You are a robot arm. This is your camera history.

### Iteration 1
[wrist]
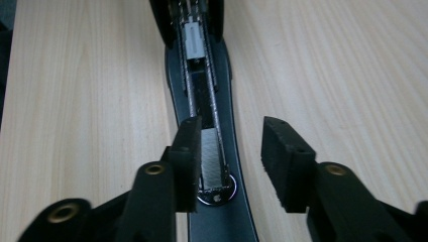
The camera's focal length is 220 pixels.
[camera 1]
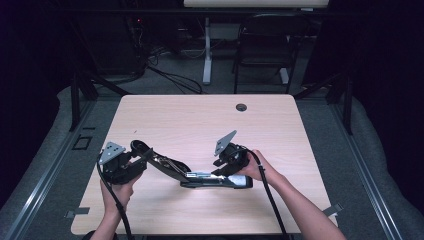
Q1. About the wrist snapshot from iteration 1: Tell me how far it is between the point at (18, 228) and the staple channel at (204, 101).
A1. About 16.1cm.

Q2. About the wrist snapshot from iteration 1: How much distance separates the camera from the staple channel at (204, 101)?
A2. About 15.7cm.


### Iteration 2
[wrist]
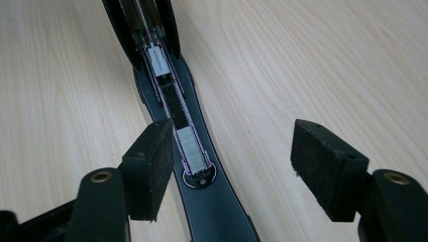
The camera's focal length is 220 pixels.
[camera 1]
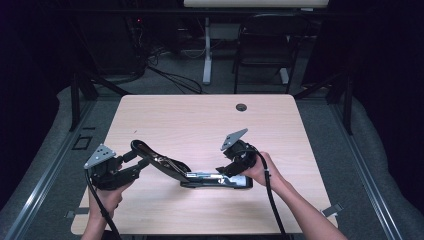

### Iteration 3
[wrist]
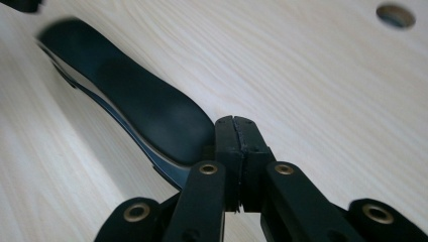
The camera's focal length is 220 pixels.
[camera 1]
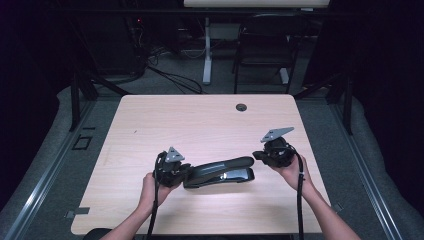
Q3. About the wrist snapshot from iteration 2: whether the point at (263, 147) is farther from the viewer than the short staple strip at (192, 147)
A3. Yes.

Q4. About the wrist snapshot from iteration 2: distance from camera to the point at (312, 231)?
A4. About 18.2cm.

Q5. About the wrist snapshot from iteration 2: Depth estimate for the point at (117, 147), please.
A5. About 20.0cm.

